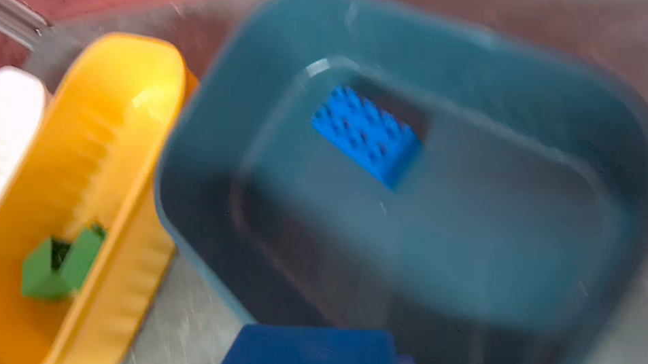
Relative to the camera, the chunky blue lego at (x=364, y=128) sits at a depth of 0.270 meters.
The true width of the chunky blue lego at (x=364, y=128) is 0.032 meters.
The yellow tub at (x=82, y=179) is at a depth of 0.421 meters.
